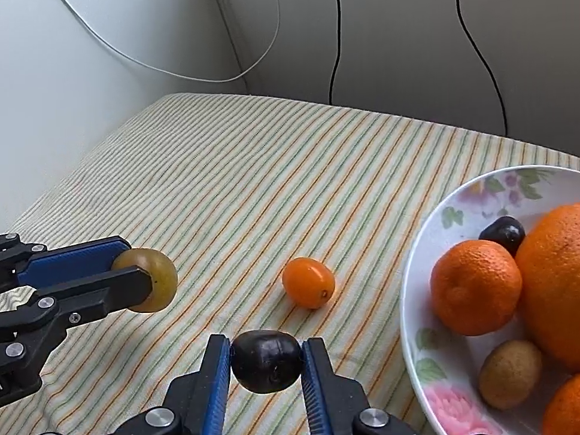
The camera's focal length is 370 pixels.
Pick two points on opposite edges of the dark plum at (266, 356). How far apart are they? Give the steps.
True size ~ 2.1 cm
Edges: (266, 330), (266, 394)
Size in pixels = 394 - 330 = 64 px
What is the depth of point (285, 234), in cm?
22.5
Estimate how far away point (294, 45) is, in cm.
46.3
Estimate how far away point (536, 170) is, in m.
0.16
